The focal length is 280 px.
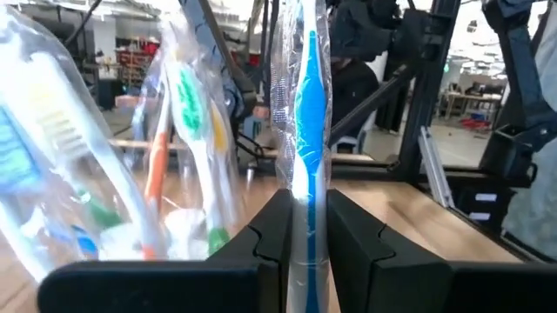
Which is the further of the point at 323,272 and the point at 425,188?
the point at 425,188

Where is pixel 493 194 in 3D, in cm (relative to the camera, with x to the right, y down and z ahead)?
(43.9, 7.3, 57.6)

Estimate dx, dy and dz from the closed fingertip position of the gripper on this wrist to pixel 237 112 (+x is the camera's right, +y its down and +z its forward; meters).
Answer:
(-0.082, -0.096, 0.358)

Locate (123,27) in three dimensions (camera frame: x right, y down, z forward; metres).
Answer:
(-1.731, -1.452, 3.074)

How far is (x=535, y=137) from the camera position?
0.562m

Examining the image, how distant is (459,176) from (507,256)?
0.892 ft

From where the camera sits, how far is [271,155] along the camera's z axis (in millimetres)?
537

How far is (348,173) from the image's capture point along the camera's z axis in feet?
1.763

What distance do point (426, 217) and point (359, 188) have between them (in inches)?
4.79

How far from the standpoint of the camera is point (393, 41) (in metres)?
0.361

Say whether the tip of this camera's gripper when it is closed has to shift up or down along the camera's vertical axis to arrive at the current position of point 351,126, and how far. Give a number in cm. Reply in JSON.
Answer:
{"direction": "up", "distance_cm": 7.6}

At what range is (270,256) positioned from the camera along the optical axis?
0.198 feet

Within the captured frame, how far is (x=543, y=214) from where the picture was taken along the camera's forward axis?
179.7 centimetres

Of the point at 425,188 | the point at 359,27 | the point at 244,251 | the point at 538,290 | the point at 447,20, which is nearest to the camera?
the point at 538,290

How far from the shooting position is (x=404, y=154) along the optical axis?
1.757 feet

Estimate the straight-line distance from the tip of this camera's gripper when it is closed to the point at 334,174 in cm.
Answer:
43.3

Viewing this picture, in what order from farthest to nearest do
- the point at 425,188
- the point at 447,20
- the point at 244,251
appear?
the point at 425,188 > the point at 447,20 > the point at 244,251

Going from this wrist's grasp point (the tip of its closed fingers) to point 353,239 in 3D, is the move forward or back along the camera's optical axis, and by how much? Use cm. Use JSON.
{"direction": "back", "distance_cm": 4.0}

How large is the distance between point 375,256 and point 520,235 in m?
2.533

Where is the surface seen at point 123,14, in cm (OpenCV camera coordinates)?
(-171.3, -157.9, 304.1)

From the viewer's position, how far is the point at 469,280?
0.114 ft

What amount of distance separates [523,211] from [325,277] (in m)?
2.470

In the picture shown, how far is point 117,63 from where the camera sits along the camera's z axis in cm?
315.7

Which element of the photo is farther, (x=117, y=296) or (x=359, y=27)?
(x=359, y=27)

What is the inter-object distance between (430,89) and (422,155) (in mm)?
116

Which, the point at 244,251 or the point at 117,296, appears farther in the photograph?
the point at 244,251

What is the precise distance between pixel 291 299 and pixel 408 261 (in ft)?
0.147
